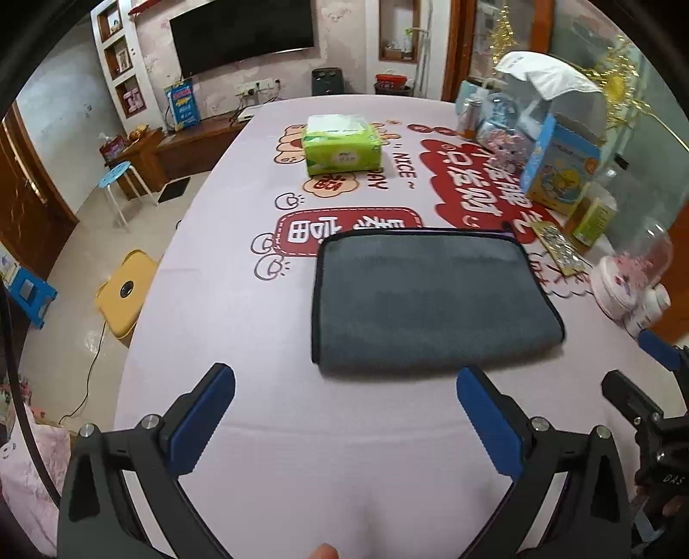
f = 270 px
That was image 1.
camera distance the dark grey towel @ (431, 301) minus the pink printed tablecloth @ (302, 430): 5.3 cm
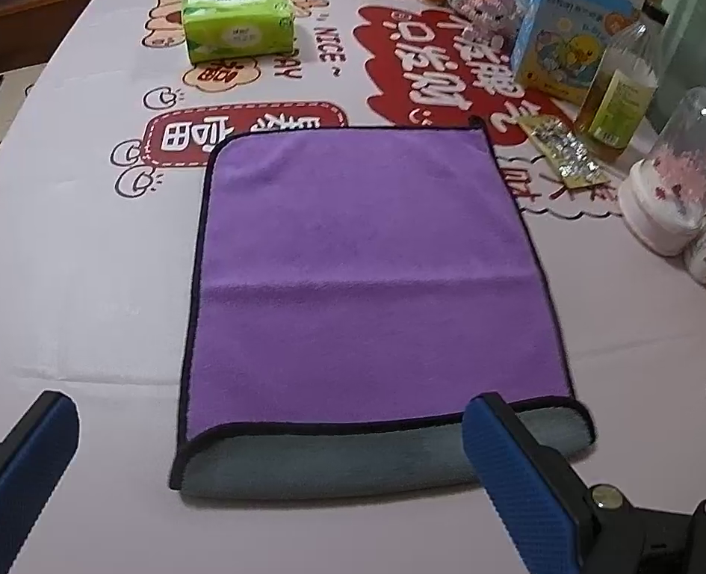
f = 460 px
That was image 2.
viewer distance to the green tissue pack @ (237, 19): 46.1 cm
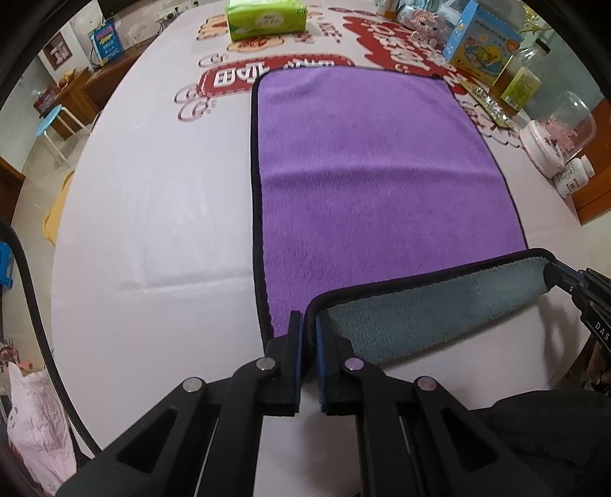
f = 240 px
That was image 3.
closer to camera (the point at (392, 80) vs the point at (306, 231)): the point at (306, 231)
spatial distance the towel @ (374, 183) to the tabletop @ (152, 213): 19.6 cm
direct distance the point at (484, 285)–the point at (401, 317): 7.5 cm
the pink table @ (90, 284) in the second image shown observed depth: 33.1 cm
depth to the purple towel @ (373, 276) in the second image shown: 36.2 cm
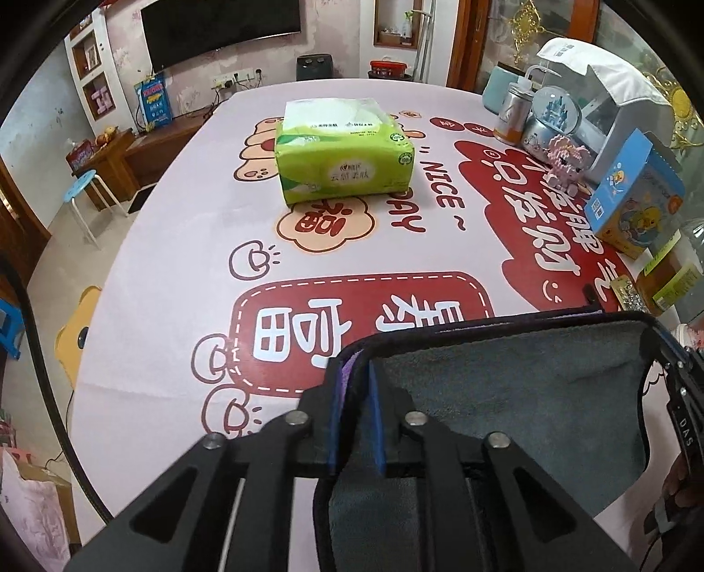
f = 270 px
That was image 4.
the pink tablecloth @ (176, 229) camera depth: 25.5 cm
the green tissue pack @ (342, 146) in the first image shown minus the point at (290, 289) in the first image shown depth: 8.1 cm
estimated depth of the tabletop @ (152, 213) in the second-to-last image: 17.6 cm
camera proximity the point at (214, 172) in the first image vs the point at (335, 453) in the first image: the point at (335, 453) in the first image
